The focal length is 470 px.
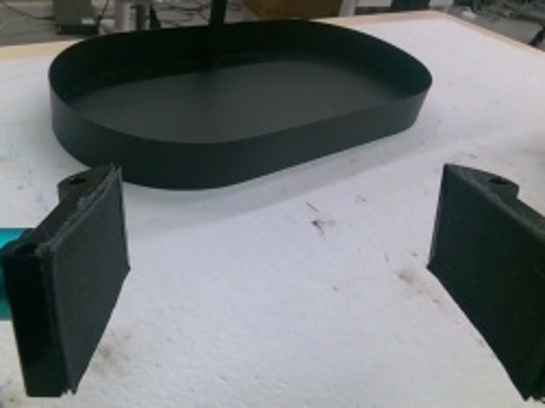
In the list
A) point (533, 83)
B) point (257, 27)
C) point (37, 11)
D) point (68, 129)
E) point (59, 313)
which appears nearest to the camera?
point (59, 313)

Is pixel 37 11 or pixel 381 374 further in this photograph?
pixel 37 11

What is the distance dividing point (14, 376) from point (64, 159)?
13.2cm

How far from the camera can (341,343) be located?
196mm

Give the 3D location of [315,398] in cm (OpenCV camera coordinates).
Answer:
(1.5, 7.1, 17.4)

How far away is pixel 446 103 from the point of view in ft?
1.379

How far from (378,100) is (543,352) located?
0.337 meters

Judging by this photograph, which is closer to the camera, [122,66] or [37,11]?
[122,66]

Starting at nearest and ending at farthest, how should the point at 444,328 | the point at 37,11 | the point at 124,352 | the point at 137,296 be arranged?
the point at 124,352 < the point at 137,296 < the point at 444,328 < the point at 37,11

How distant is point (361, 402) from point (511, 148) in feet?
0.887

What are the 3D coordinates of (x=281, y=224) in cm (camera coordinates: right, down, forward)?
(0.4, 1.1, 24.6)

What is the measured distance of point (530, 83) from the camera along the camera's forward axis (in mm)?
505

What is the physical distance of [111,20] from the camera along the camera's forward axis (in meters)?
2.041

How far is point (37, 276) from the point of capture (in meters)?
0.068

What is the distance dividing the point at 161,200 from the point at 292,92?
6.87 inches

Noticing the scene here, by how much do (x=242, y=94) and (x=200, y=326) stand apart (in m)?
0.214

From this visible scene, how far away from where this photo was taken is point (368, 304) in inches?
8.48

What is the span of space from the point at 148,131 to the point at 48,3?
2.355m

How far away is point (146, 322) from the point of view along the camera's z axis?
0.184 metres

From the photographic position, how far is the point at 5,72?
318mm

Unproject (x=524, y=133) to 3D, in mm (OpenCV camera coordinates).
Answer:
(206, -58, 400)

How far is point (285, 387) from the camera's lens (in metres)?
0.175

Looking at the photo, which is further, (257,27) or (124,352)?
(257,27)
